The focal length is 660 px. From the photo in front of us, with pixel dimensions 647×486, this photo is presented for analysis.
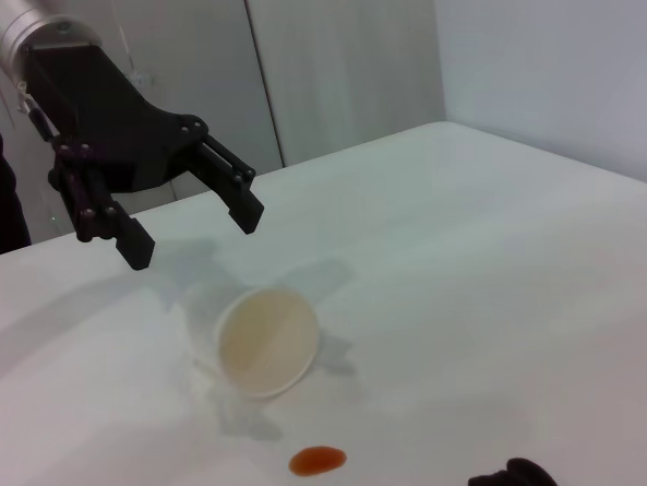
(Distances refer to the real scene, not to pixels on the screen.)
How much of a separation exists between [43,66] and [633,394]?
383 mm

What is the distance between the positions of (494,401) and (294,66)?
132.9 centimetres

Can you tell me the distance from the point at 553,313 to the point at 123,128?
30.8cm

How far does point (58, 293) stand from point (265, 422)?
1.002ft

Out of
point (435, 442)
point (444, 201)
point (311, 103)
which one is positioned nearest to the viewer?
point (435, 442)

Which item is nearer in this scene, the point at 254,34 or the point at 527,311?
the point at 527,311

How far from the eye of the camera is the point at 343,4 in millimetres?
1313

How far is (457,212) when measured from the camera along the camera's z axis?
25.02 inches

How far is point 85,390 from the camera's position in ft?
1.542

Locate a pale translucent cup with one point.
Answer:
(264, 340)

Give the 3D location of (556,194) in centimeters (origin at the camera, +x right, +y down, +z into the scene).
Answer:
(22.3, -4.6, 63.5)

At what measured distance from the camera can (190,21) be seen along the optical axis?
67.11 inches

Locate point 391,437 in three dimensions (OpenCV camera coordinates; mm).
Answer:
(39, 111, 378)

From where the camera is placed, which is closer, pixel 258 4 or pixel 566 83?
pixel 566 83

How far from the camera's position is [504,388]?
0.401 metres

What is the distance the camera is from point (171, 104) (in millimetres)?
1786

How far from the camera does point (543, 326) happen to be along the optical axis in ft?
1.480

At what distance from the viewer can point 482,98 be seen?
80.9cm
